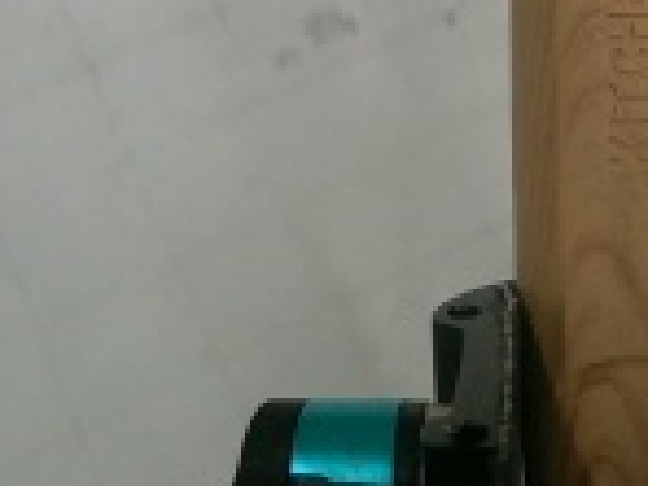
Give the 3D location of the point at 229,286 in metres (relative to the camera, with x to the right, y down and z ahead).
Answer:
(-0.014, 0.007, 0.159)

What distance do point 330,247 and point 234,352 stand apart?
0.023 meters

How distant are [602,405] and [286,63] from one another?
0.100 m

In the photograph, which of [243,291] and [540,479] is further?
[243,291]

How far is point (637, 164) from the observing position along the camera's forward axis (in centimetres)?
9.1

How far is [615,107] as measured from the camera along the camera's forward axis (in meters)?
0.092

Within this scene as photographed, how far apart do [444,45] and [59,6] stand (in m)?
0.068

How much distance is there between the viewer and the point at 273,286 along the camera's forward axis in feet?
0.517

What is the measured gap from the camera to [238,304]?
158 mm

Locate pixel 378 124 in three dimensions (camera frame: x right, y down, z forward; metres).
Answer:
(0.010, -0.020, 0.165)

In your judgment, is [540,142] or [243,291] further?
[243,291]

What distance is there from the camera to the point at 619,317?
0.295ft

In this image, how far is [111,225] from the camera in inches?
6.56

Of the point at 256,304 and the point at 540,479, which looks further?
the point at 256,304

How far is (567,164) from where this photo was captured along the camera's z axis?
94mm

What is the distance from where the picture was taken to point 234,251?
161mm

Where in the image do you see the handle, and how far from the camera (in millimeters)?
(628, 133), 92 millimeters

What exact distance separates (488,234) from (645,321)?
0.216 feet
